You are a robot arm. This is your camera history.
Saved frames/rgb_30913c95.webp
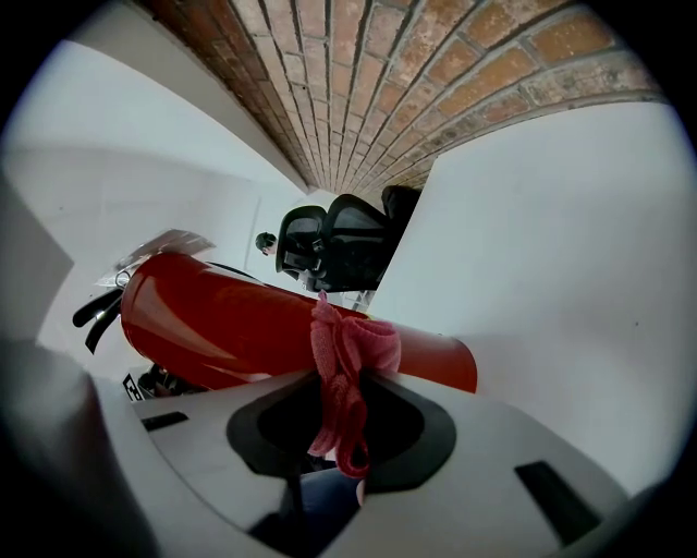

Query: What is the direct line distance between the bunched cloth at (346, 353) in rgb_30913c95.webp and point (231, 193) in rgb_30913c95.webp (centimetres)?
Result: 292.3
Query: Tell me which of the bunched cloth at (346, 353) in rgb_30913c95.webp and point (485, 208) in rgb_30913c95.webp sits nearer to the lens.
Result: bunched cloth at (346, 353) in rgb_30913c95.webp
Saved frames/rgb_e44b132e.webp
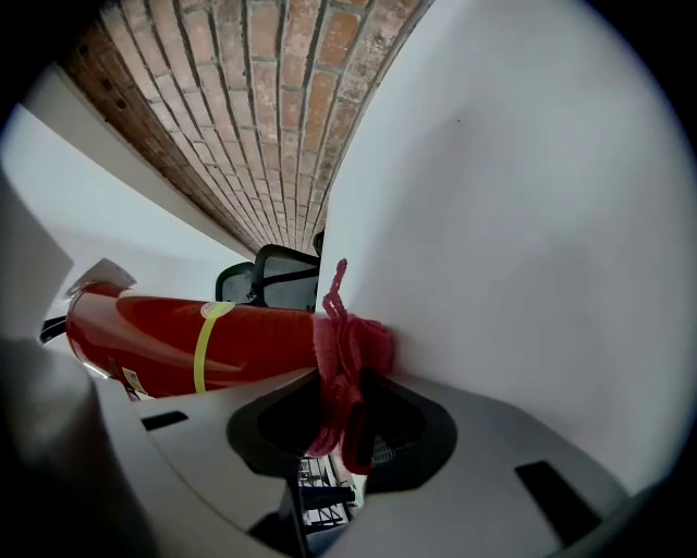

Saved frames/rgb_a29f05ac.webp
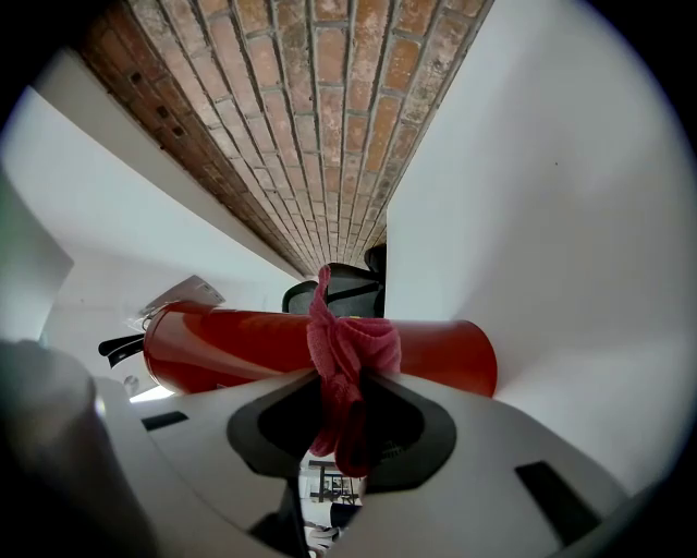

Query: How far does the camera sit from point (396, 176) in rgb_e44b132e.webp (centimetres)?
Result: 13.3
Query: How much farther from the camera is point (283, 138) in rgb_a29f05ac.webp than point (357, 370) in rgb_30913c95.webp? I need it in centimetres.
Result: 22.6
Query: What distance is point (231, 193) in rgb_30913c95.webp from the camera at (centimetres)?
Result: 197.7
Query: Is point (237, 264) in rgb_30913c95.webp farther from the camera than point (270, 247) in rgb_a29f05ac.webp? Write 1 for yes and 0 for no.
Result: 1
